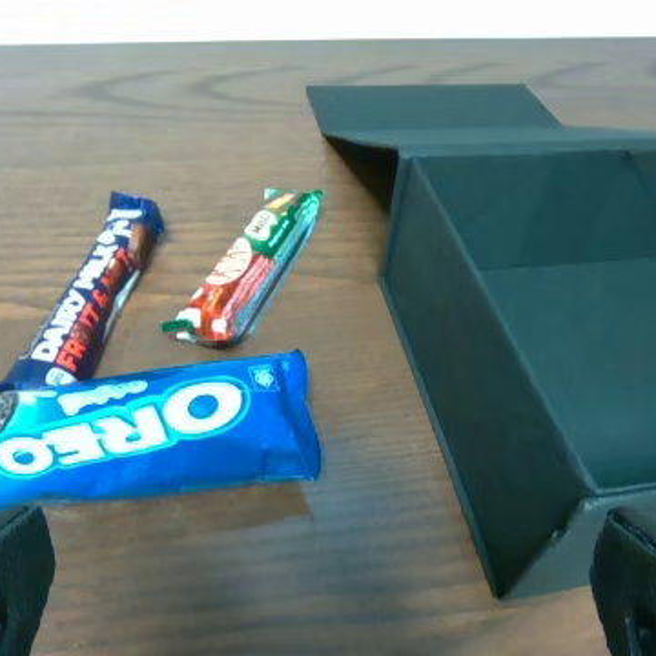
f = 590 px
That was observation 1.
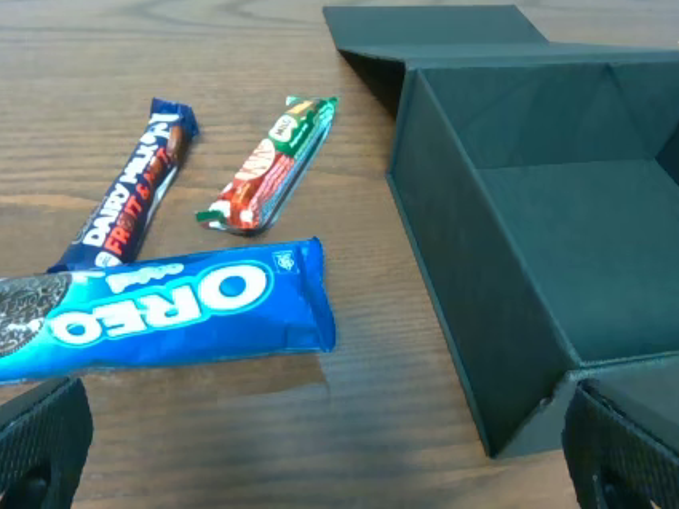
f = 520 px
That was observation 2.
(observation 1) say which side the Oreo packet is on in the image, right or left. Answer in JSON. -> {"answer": "left"}
